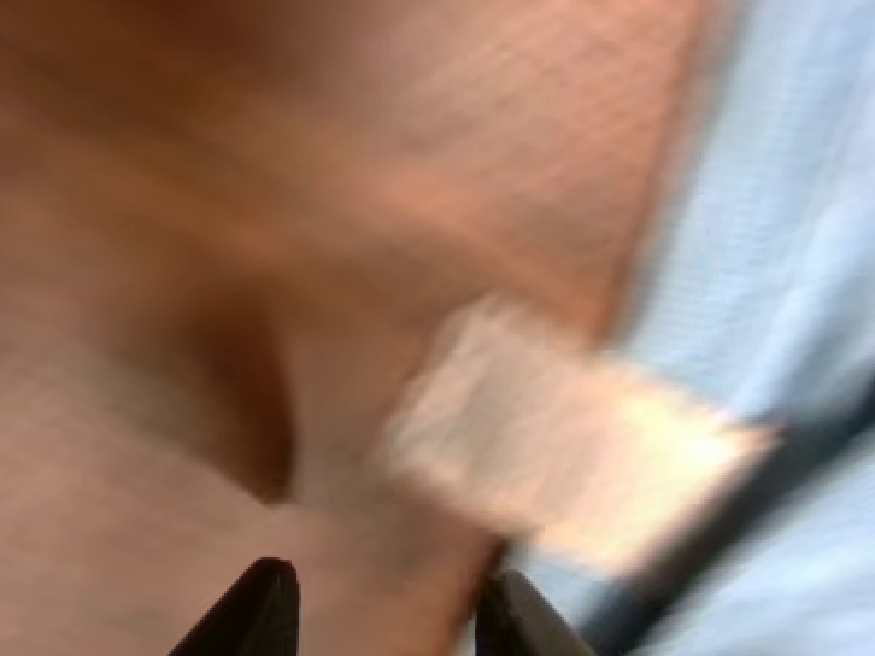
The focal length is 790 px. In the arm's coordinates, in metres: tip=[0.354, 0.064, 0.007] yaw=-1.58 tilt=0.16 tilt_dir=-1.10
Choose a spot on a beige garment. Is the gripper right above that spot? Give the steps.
Beige garment: pixel (548, 440)
Where the gripper would land: (370, 519)
Offset right in the image ≈ 0.024 m
Offset up in the image ≈ 0.011 m
Image right, in the arm's axes = (cos(yaw), sin(yaw)) = (cos(-1.58), sin(-1.58)) = (-0.009, -1.000)
Image up, in the arm's axes = (-sin(yaw), cos(yaw)) = (1.000, -0.009)
Move = offset right · image right + offset up · image up = 0.024 · (-0.009, -1.000) + 0.011 · (1.000, -0.009) = (0.011, -0.024) m
Target = tip + move = (0.354, 0.064) + (0.011, -0.024) = (0.365, 0.040) m
Distance to move = √(0.011² + (-0.024)²) = 0.026 m
Lined up (within 0.02 m)? 0.026 ≥ 0.02, so no
